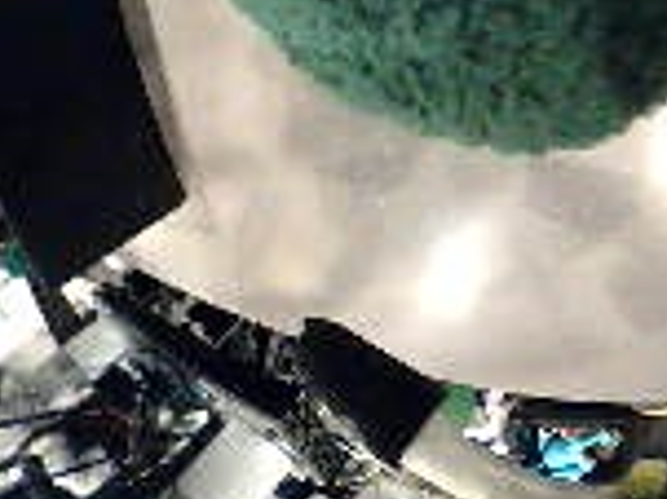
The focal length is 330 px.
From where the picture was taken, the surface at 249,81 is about 7 inches away.
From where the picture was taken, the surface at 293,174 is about 8 inches away.
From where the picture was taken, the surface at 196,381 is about 19 inches away.
